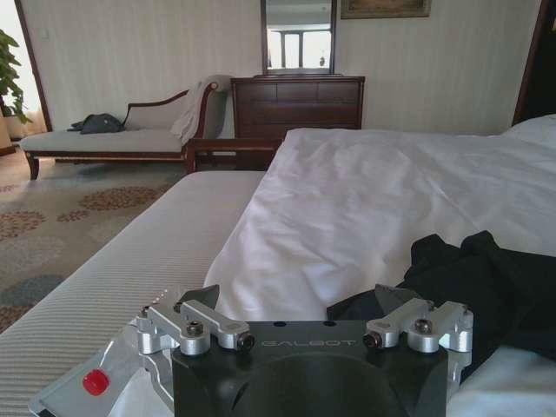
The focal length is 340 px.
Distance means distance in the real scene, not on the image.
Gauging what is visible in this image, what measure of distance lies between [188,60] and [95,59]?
0.940 meters

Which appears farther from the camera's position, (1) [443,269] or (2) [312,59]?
(2) [312,59]

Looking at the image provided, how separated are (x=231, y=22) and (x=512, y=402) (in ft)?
11.690

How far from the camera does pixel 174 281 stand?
2.549ft

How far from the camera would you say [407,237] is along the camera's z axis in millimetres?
547

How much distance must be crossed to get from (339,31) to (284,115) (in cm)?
97.8

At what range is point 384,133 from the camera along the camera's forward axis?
4.925ft

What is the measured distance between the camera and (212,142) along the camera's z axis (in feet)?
5.559

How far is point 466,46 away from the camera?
10.225ft

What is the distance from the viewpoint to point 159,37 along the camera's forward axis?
3.271 meters

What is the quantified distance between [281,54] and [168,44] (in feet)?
3.640

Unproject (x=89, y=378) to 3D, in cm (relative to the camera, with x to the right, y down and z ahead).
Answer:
(-26.3, 22.9, 46.9)

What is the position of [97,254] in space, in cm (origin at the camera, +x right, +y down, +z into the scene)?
(-48.2, 11.1, 90.1)

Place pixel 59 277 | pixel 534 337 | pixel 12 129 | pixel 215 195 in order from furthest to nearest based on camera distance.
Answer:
pixel 12 129, pixel 59 277, pixel 215 195, pixel 534 337

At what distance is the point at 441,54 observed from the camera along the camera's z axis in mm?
3155

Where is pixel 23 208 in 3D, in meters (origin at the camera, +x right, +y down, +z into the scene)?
(-1.846, -0.035, 2.439)

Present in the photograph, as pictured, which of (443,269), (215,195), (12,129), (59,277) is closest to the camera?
(443,269)

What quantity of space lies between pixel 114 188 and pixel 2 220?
0.809 m

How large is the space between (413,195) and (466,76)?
3134mm

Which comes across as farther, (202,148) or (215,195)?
(202,148)

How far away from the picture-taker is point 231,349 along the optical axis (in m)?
0.134

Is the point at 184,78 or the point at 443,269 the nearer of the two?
the point at 443,269

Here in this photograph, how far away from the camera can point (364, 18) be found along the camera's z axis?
3.097 m
